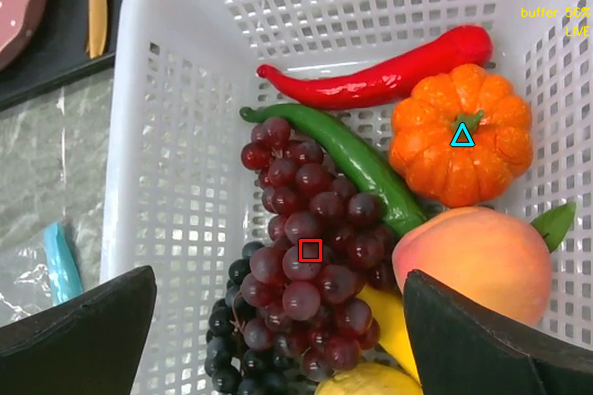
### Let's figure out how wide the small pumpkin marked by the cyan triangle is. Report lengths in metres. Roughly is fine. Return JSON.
{"answer_m": 0.08}

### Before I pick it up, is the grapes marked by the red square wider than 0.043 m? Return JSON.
{"answer": false}

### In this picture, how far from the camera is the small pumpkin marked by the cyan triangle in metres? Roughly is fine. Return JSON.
{"answer_m": 0.23}

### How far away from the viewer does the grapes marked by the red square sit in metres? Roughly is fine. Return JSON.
{"answer_m": 0.23}

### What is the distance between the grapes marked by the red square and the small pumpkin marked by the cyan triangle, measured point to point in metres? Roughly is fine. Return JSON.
{"answer_m": 0.10}

